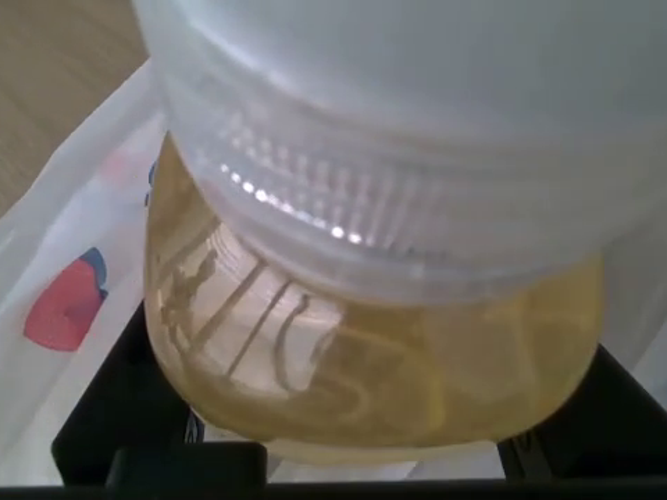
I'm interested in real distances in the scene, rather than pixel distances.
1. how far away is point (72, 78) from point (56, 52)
3.7 cm
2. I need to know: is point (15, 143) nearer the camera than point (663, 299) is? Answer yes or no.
No
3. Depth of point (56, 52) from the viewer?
31.5 cm
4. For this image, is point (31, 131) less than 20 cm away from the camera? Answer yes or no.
No
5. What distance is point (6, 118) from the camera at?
28.1 cm
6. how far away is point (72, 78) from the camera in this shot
30.1 cm
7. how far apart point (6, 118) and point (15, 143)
2.7 cm
